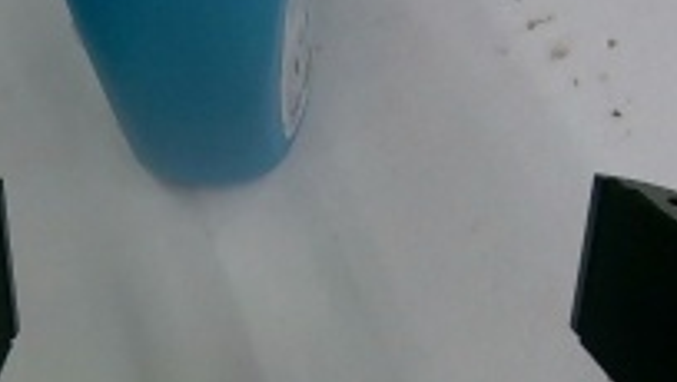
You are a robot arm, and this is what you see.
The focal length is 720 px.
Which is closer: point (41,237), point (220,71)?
point (220,71)
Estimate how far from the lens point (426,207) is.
18.9 cm
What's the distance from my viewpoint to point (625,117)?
20.2 cm
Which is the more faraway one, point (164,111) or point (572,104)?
point (572,104)
